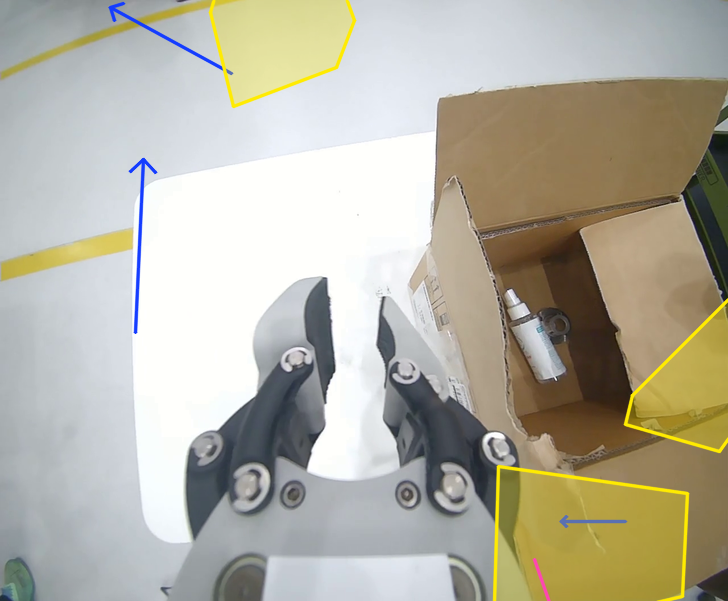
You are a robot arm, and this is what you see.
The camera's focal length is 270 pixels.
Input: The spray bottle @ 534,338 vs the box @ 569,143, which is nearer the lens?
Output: the box
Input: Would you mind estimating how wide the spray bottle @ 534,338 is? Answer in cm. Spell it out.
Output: four centimetres
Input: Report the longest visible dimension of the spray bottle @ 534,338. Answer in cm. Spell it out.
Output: fourteen centimetres
